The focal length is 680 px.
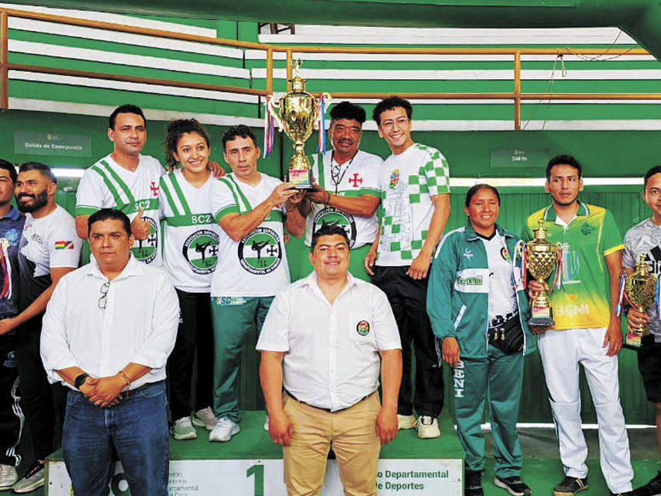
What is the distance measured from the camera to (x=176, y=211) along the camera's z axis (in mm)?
4291

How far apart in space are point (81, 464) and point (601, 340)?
3045 mm

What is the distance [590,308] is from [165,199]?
2.72 meters

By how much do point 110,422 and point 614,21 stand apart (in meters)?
3.62

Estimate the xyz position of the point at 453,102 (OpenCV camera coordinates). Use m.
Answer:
(1.30, -1.53, 7.21)

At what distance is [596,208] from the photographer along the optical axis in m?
4.37

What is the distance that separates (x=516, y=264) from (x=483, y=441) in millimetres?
1105

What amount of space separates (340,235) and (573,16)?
192 centimetres

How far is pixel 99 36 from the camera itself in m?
6.92

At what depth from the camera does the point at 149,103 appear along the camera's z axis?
6632 millimetres

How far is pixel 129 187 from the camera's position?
4.30 meters

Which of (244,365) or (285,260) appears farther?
(244,365)

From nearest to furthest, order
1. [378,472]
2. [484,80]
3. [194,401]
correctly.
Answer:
1. [378,472]
2. [194,401]
3. [484,80]

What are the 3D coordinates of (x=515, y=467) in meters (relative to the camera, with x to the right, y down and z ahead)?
(1.15, 1.36, 4.24)

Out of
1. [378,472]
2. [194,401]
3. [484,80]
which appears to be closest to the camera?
[378,472]

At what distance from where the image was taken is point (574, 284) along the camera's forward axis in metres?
4.22

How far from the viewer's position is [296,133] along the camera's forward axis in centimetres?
415

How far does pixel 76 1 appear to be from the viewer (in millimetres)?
3673

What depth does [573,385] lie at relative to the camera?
13.7ft

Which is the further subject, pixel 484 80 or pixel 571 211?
pixel 484 80

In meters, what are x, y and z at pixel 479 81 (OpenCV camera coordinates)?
(1.66, -1.86, 7.64)

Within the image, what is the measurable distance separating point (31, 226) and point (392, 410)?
8.56ft

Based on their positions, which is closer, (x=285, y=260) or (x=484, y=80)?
(x=285, y=260)
